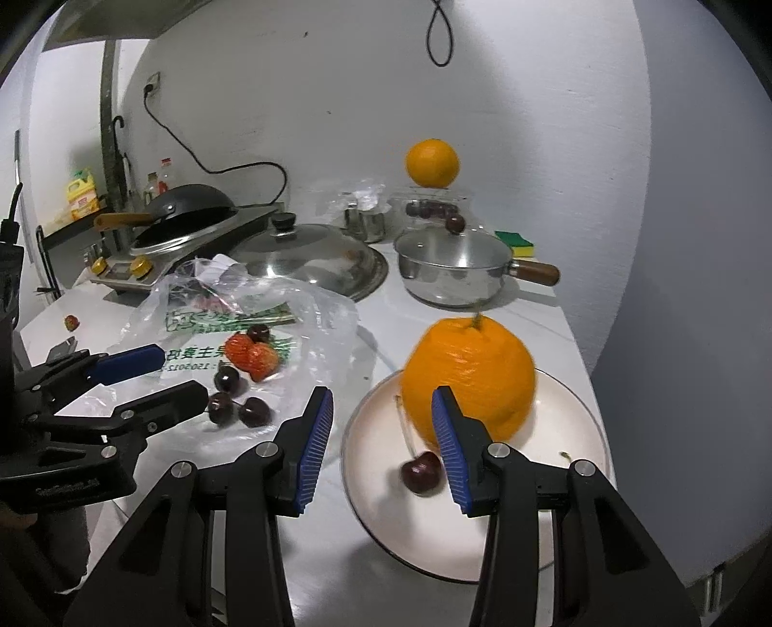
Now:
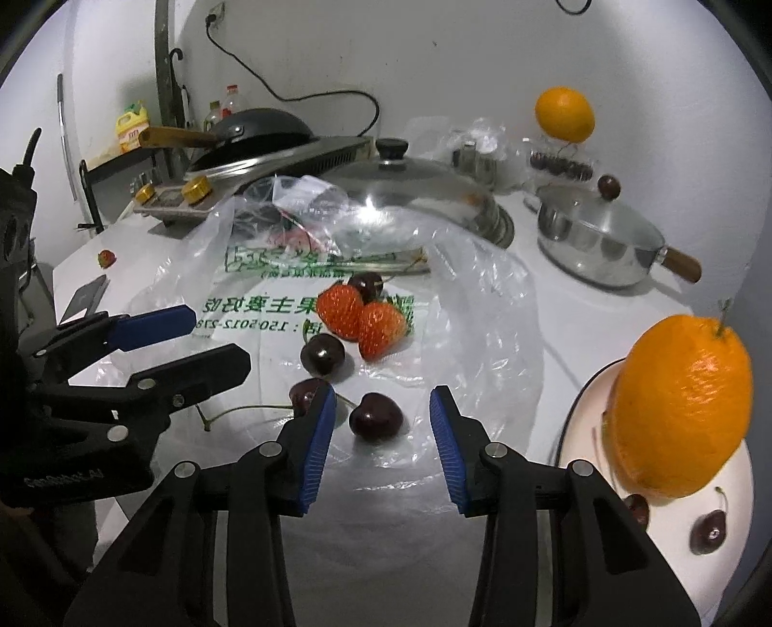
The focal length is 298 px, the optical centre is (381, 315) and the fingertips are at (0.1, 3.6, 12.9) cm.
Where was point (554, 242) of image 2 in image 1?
[409, 280]
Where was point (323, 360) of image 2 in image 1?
[225, 382]
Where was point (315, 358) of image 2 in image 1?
[221, 382]
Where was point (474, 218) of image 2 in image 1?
[349, 270]
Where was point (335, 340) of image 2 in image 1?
[233, 369]
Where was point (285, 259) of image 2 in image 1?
[207, 319]
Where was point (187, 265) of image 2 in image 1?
[140, 327]
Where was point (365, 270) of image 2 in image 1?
[259, 322]
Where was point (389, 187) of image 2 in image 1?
[285, 255]
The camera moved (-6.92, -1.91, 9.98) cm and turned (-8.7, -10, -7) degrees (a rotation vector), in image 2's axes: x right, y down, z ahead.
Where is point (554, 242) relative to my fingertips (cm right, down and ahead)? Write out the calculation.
Match in image 1: (409, 280)
Lens distortion: too large to triangulate
Depth by eye: about 26.7 cm
Right of the camera: about 18.1 cm
Down from the camera: about -7.6 cm
Offset = (right, down, depth) - fingertips = (18.1, -7.6, 26.7) - (0.1, 3.6, 12.9) = (18.0, -11.2, 13.8) cm
Between the fingers? no
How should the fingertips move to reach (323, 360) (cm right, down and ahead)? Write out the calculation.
Match in image 1: (225, 382)
Lens distortion: too large to triangulate
Depth by eye: about 17.2 cm
Right of the camera = (x - centre x) * depth / focal length = (323 - 381) * 17.2 / 298 = -3.3 cm
Down from the camera = (y - centre y) * depth / focal length = (360 - 315) * 17.2 / 298 = 2.6 cm
Offset = (right, down, depth) - fingertips = (-3.3, 2.6, 17.2) - (0.1, 3.6, 12.9) = (-3.4, -1.0, 4.3) cm
Between the fingers? no
